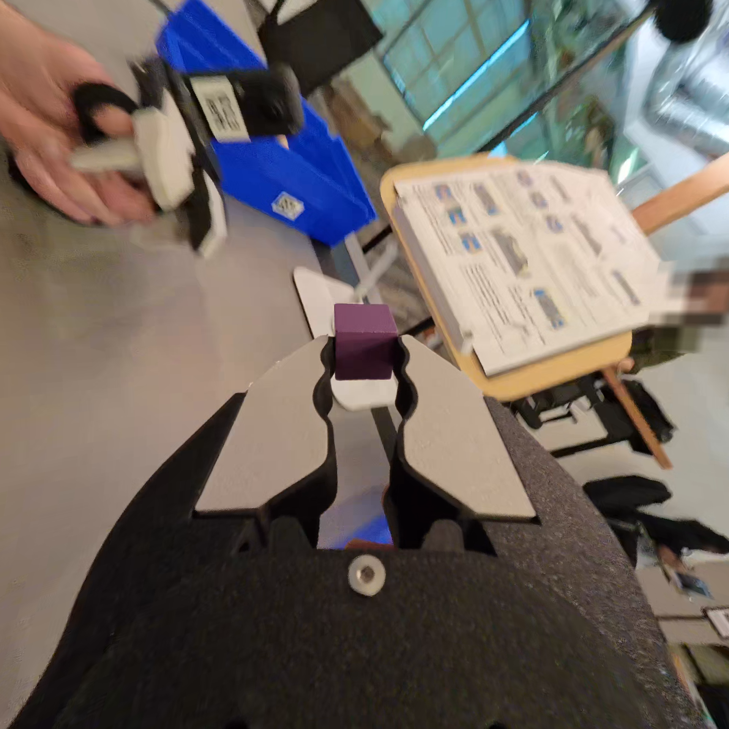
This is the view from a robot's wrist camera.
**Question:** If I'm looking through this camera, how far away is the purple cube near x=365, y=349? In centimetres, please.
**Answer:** 12.5

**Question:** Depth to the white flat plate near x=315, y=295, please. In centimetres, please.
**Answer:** 45.8

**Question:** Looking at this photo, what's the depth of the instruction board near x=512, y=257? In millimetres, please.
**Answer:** 391

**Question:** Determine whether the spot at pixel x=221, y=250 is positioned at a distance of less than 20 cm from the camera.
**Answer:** no

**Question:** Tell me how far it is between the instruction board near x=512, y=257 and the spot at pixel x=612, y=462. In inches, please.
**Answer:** 170.7

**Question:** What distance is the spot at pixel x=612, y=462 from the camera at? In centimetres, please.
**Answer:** 354.5

